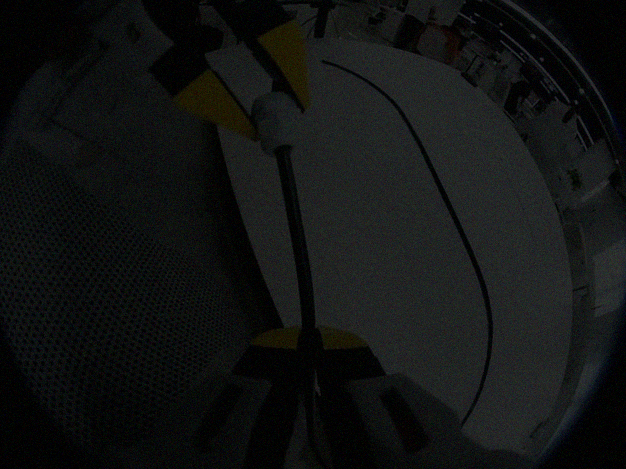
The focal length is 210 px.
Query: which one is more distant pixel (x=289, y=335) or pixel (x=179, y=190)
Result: Pixel (x=179, y=190)
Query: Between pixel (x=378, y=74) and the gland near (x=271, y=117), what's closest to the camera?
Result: The gland near (x=271, y=117)
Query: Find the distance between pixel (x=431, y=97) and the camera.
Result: 13.3 inches
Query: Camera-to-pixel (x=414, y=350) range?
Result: 6.7 inches
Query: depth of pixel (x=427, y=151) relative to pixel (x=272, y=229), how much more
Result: 2.8 inches
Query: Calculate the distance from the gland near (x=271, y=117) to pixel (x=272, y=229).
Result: 4.7 inches
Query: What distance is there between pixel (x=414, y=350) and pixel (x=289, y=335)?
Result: 6.1 inches
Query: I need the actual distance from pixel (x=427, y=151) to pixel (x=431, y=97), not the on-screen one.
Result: 9.2 inches
